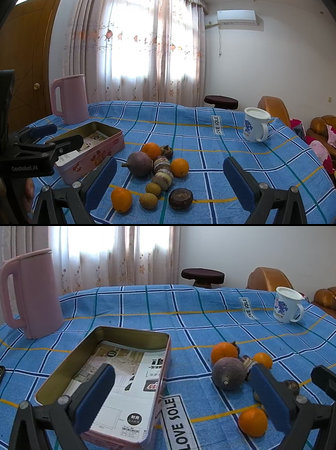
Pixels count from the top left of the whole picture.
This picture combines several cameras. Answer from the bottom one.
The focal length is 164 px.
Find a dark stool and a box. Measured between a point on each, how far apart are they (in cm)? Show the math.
Dark stool: pixel (202, 275), depth ≈ 208.6 cm
Box: pixel (129, 398), depth ≈ 20.0 cm
Offset in the image plane ≈ 75.7 cm
Depth offset = 208.6 - 20.0 = 188.6 cm
Total distance = sqrt(offset in the image plane^2 + depth offset^2) = sqrt(75.7^2 + 188.6^2) = 203.2 cm
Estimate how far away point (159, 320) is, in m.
0.420
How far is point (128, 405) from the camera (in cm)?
18.9
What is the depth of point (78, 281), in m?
1.002
